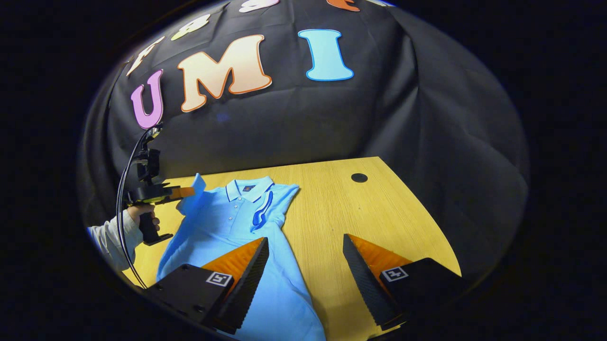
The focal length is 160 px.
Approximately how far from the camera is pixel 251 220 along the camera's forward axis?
34.0 centimetres

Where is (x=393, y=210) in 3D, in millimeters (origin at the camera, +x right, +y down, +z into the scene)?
(225, 103, 320)

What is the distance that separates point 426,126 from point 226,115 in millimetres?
833

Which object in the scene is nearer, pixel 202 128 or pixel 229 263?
pixel 229 263

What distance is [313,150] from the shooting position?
0.556 m

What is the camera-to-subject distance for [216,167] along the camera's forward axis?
554 millimetres

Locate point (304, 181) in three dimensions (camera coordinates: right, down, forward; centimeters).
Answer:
(0.4, 2.5, 47.4)

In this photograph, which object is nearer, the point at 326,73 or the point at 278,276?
the point at 278,276

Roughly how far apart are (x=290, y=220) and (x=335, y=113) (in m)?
0.418

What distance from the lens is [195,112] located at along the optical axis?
0.404 meters

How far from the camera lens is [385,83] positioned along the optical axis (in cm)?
42.2

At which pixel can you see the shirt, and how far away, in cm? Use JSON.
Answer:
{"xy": [227, 222], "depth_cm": 33.3}

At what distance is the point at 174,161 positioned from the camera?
1.617ft

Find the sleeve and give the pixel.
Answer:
[195, 189]

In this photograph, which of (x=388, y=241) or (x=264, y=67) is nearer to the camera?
(x=388, y=241)

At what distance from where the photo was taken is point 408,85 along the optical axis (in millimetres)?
424

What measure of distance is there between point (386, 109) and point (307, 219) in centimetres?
54.8

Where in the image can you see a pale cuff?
[111, 236]

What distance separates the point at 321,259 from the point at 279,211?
0.164 meters

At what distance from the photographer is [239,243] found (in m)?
0.280
